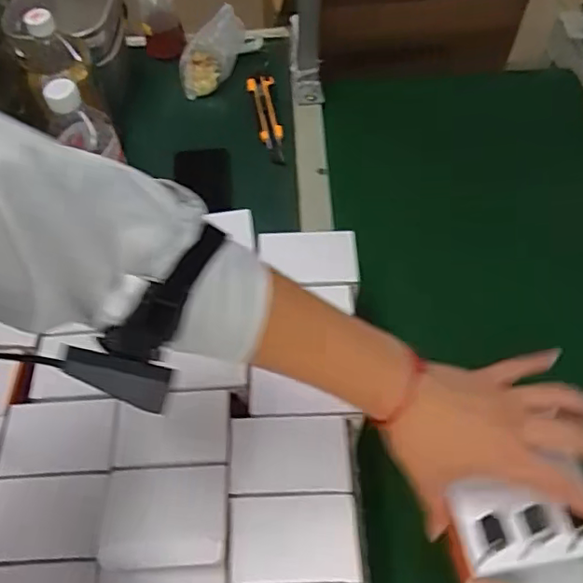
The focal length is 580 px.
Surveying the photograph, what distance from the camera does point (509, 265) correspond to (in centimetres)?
102.3

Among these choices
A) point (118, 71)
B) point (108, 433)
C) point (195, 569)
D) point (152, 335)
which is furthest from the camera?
point (118, 71)

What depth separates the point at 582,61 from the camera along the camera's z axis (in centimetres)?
92.2

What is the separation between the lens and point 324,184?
2.667 feet

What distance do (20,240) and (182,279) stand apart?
0.303ft

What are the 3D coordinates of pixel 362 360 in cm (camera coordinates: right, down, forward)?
(4.7, 4.5, 40.2)

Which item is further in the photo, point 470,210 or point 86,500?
point 470,210

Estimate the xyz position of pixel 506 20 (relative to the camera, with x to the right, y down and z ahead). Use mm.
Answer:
(441, -561, 1174)

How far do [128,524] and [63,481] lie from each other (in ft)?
0.23

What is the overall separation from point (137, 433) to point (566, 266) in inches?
31.27

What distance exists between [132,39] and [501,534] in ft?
2.81

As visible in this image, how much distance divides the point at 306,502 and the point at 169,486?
0.11 meters

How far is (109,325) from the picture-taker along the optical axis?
34.4cm

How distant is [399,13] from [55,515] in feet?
3.55

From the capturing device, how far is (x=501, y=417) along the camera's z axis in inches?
16.47

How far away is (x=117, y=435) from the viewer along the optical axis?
0.51 meters

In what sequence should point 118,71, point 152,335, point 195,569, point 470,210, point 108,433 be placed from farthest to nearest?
1. point 470,210
2. point 118,71
3. point 108,433
4. point 195,569
5. point 152,335

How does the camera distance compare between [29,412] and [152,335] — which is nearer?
[152,335]

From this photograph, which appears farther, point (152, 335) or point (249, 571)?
point (249, 571)

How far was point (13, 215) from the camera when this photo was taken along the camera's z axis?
0.28m

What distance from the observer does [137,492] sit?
484 mm

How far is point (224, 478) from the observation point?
486mm

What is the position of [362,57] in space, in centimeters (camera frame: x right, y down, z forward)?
(15.1, -50.6, 122.1)
